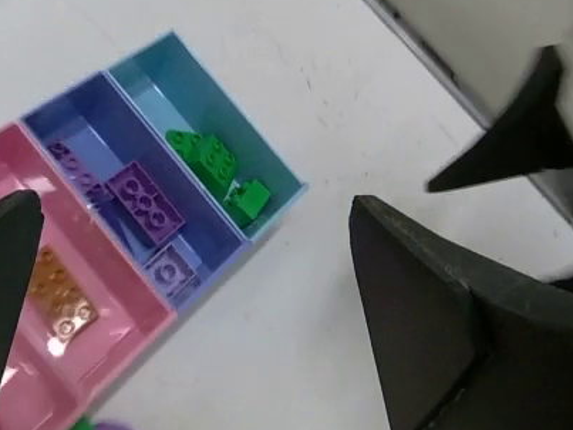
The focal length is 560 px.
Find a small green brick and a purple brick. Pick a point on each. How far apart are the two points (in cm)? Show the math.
Small green brick: pixel (246, 201), depth ~ 46.0 cm
Purple brick: pixel (132, 187), depth ~ 44.2 cm
Gap across the image ~ 9.2 cm
Depth gap = 46.0 - 44.2 = 1.8 cm
Straight-line distance = sqrt(gap across the image**2 + depth gap**2) = sqrt(9.2**2 + 1.8**2) = 9.4 cm
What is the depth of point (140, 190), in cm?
43.8
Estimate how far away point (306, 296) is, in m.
0.486
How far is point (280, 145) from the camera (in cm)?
54.1
